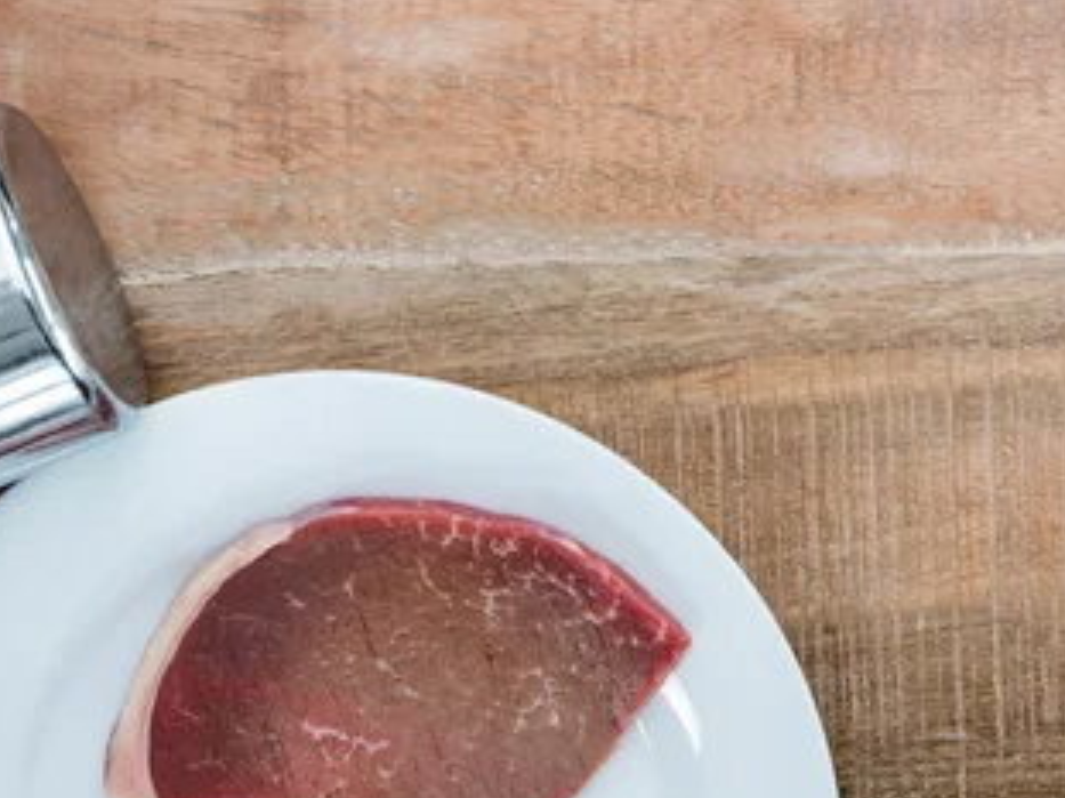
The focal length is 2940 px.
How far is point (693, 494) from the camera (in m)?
0.742
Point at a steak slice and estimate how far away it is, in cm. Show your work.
Location: (395, 679)
Edges: (128, 707), (683, 652)
Span in pixels = sqrt((683 - 128)**2 + (707 - 652)**2) = 558 px
True span ~ 13.8 cm
Distance = focal length * true span / span in pixels = 2940 * 13.8 / 558 = 72.7 cm
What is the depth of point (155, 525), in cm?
72.0
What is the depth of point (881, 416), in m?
0.744
